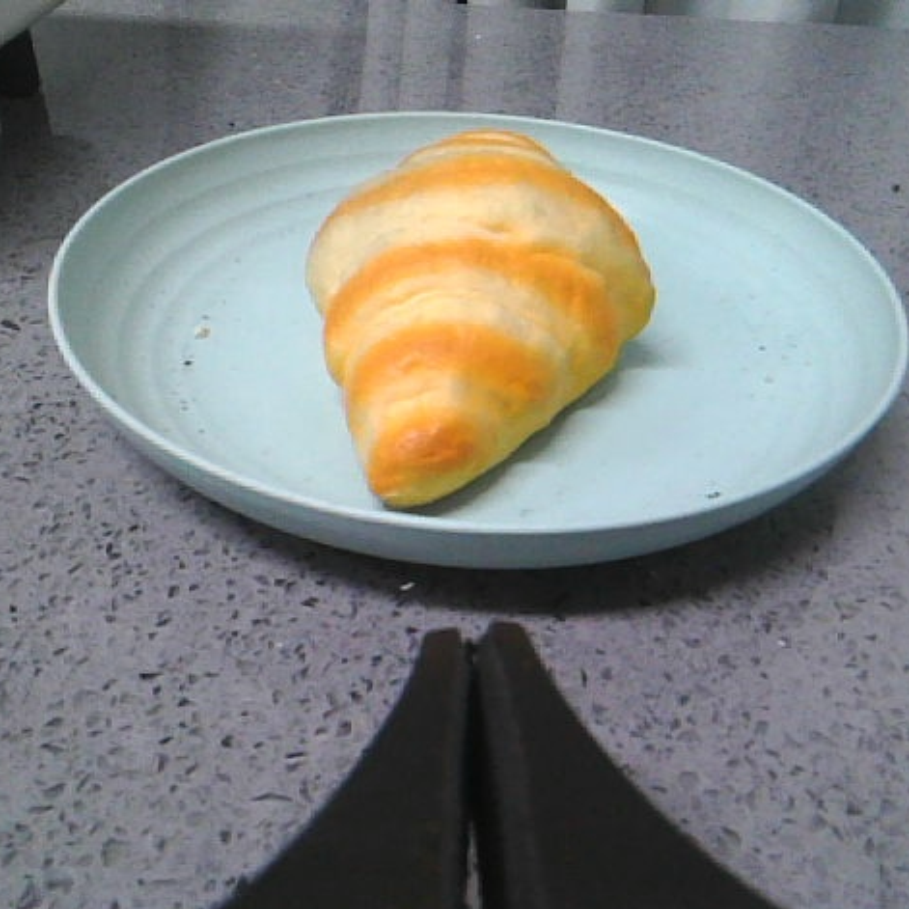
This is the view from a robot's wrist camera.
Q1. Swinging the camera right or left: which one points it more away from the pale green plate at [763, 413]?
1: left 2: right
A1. 1

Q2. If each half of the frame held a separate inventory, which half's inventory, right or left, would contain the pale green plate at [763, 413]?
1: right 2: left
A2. 1

